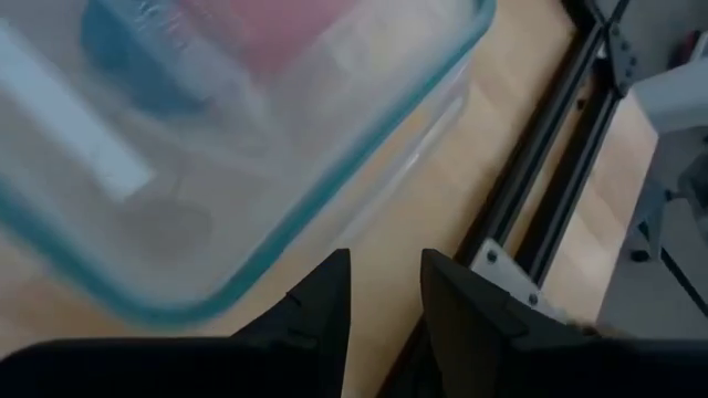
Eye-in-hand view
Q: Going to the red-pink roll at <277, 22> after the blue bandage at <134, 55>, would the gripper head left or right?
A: Right
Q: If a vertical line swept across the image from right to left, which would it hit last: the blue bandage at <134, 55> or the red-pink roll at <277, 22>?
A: The blue bandage
